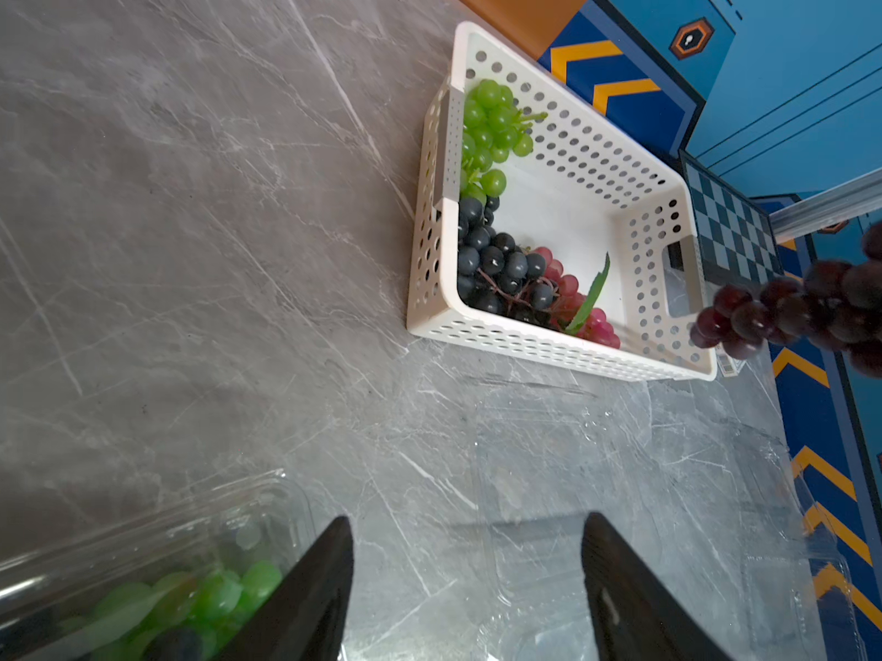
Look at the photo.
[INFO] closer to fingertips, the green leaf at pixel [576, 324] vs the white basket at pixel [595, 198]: The green leaf.
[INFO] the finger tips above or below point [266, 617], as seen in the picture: Above.
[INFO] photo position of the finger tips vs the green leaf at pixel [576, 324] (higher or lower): Lower.
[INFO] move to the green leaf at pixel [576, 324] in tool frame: Right: 8.3 cm; down: 4.3 cm; forward: 19.8 cm.
